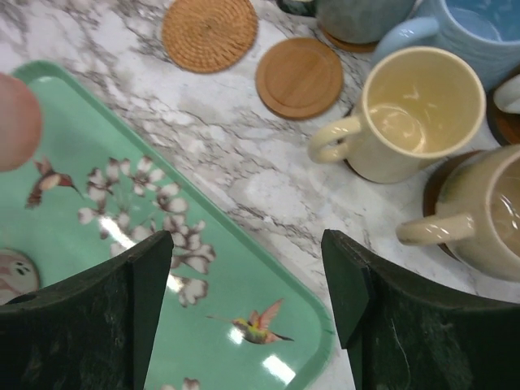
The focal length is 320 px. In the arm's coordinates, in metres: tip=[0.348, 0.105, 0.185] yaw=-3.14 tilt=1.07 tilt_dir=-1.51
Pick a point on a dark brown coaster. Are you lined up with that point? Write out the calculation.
Dark brown coaster: pixel (434, 184)
Spot straight below the gripper: (271, 245)
Error right in the image: about 0.156 m
Error up in the image: about 0.055 m
Image right, in the arm's axes = (cos(yaw), sin(yaw)) = (cos(-3.14), sin(-3.14)) = (-1.000, -0.002)
Image up, in the arm's axes = (-sin(yaw), cos(yaw)) = (0.002, -1.000)
Move = error right * image right + error up * image up = 0.156 * (-1.000, -0.002) + 0.055 * (0.002, -1.000) = (-0.156, -0.055) m
Target = tip + move = (0.348, 0.105) + (-0.156, -0.055) = (0.192, 0.050) m
Length of the move = sqrt((-0.156)^2 + (-0.055)^2) = 0.165 m
Lined up (within 0.02 m)? 0.165 >= 0.02, so no
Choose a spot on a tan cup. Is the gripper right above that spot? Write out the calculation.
Tan cup: pixel (419, 110)
Spot straight below the gripper: (271, 245)
Error right in the image: about 0.138 m
Error up in the image: about 0.118 m
Image right, in the arm's axes = (cos(yaw), sin(yaw)) = (cos(-3.14), sin(-3.14)) = (-1.000, -0.002)
Image up, in the arm's axes = (-sin(yaw), cos(yaw)) = (0.002, -1.000)
Move = error right * image right + error up * image up = 0.138 * (-1.000, -0.002) + 0.118 * (0.002, -1.000) = (-0.138, -0.118) m
Target = tip + move = (0.348, 0.105) + (-0.138, -0.118) = (0.210, -0.013) m
Length of the move = sqrt((-0.138)^2 + (-0.118)^2) = 0.182 m
Lined up (within 0.02 m)? 0.182 >= 0.02, so no
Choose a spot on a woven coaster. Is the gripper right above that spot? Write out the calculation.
Woven coaster: pixel (208, 34)
Spot straight below the gripper: (271, 245)
Error right in the image: about -0.065 m
Error up in the image: about 0.229 m
Image right, in the arm's axes = (cos(yaw), sin(yaw)) = (cos(-3.14), sin(-3.14)) = (-1.000, -0.002)
Image up, in the arm's axes = (-sin(yaw), cos(yaw)) = (0.002, -1.000)
Move = error right * image right + error up * image up = -0.065 * (-1.000, -0.002) + 0.229 * (0.002, -1.000) = (0.065, -0.229) m
Target = tip + move = (0.348, 0.105) + (0.065, -0.229) = (0.413, -0.124) m
Length of the move = sqrt(0.065^2 + (-0.229)^2) = 0.238 m
Lined up (within 0.02 m)? 0.238 >= 0.02, so no
